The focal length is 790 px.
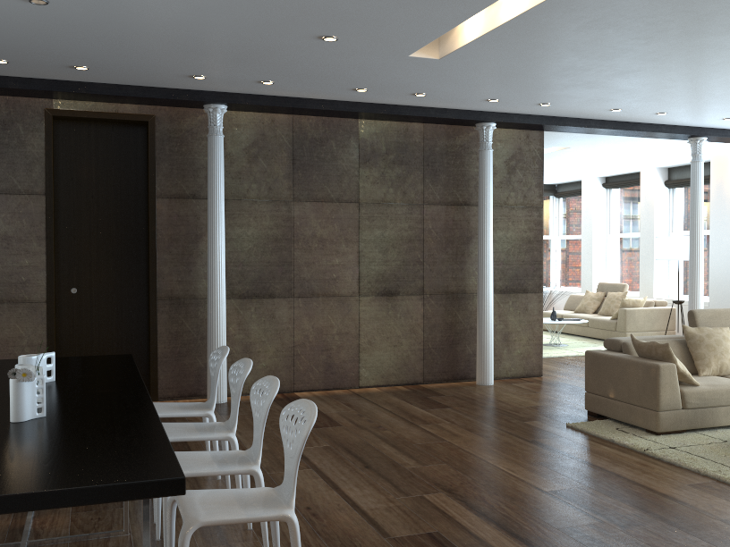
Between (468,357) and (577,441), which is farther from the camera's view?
(468,357)

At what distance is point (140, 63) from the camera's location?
21.3 ft

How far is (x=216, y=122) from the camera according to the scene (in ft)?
25.4

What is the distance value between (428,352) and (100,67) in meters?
4.45

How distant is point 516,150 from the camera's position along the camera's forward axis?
914cm

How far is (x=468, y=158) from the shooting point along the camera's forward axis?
8.94 meters

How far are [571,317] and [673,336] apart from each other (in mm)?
6705

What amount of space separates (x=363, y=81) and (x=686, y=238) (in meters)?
6.77

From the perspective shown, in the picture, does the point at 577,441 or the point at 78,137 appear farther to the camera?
the point at 78,137

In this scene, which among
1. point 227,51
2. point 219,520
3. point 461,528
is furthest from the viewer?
point 227,51

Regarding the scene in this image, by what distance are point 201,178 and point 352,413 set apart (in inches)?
110

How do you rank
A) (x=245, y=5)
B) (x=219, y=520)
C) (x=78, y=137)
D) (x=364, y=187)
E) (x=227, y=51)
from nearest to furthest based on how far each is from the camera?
1. (x=219, y=520)
2. (x=245, y=5)
3. (x=227, y=51)
4. (x=78, y=137)
5. (x=364, y=187)

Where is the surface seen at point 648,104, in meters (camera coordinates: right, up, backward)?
(2.91, 1.74, -8.05)

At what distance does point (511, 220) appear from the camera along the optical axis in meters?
9.14

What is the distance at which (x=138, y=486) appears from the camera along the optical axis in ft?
8.34

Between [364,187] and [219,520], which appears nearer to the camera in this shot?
[219,520]

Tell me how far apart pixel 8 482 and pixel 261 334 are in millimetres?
5669

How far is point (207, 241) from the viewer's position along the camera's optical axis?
26.3ft

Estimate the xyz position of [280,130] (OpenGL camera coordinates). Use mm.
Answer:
(-870, 1472, -8230)

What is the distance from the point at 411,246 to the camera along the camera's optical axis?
8738 mm

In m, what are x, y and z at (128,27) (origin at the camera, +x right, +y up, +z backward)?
(-1.61, 1.68, -5.47)

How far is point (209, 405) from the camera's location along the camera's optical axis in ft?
17.5

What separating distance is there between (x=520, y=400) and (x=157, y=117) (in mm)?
4517
